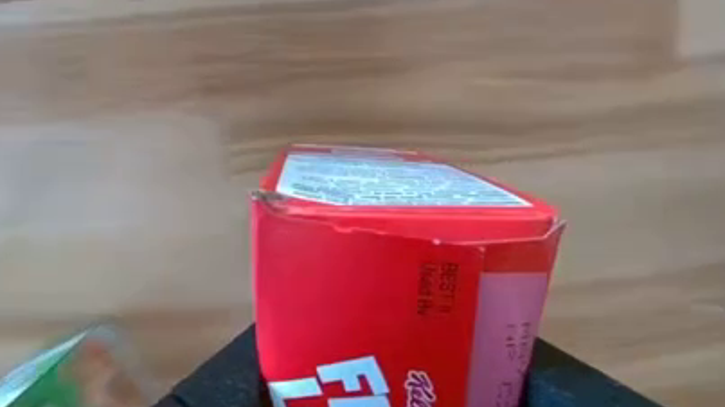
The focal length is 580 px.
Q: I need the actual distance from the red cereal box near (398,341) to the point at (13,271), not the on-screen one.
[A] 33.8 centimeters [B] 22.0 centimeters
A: B
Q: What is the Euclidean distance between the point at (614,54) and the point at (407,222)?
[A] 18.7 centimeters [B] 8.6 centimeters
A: A
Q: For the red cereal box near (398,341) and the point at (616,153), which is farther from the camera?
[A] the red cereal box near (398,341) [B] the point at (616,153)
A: B
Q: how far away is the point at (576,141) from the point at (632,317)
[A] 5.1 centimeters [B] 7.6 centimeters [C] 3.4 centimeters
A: B
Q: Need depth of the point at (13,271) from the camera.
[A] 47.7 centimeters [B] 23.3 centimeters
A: B
